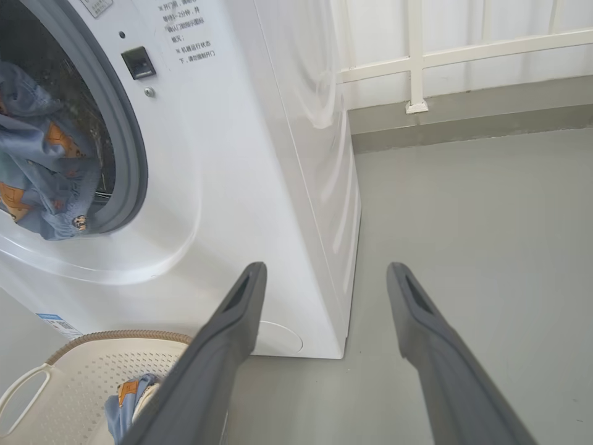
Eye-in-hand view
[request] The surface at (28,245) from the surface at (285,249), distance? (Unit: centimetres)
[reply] Close to 39.9 centimetres.
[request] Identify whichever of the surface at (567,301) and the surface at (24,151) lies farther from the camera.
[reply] Farther: the surface at (567,301)
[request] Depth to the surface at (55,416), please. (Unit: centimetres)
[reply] Its depth is about 45.3 centimetres.
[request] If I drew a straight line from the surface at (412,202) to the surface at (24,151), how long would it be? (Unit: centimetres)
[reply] Looks like 71.1 centimetres.
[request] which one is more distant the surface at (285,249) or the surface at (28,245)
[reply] The surface at (28,245) is deeper.
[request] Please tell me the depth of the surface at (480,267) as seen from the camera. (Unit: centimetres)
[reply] About 54.0 centimetres.
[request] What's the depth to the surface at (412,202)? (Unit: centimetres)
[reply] About 75.0 centimetres from the camera.
